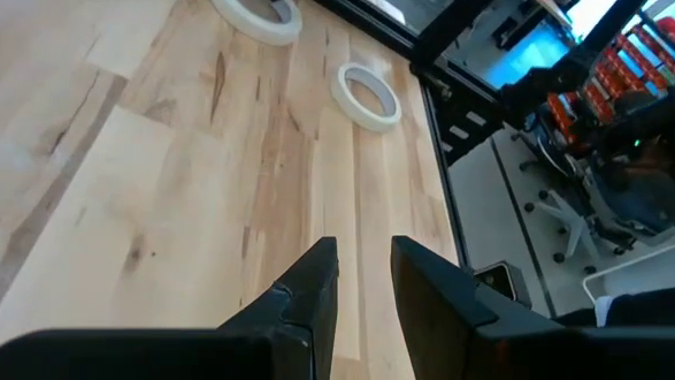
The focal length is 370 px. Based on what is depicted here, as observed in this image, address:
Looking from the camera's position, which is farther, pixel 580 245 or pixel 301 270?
pixel 580 245

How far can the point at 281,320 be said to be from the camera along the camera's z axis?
6.0cm

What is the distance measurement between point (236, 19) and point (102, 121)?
0.211 meters

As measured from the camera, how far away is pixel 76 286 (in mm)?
203

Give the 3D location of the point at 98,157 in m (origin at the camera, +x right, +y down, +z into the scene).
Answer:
(-0.163, -0.022, 0.249)

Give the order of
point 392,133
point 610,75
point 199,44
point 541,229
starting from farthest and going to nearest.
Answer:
point 610,75 → point 541,229 → point 392,133 → point 199,44

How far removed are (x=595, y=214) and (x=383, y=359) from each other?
2.851 meters

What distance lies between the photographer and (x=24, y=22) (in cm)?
27.0

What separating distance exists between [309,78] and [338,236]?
0.209 metres

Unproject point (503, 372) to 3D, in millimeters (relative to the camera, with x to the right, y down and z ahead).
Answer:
(22, 24, 49)

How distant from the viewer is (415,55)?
642 millimetres

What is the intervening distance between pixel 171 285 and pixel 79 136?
12.1cm

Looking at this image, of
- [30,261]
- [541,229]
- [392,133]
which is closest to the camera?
[30,261]

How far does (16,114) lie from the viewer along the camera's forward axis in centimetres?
23.3

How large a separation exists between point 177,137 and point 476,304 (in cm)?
28.1

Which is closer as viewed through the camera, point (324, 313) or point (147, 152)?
point (324, 313)

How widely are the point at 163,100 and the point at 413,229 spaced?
0.892ft

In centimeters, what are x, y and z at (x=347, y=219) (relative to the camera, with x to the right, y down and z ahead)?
(1.0, 2.8, 35.5)

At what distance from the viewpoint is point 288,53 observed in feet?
1.467

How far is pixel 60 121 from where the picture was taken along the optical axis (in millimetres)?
247

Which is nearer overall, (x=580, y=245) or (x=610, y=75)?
(x=580, y=245)

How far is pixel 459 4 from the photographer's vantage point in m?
0.575

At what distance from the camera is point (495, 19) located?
3.709 metres
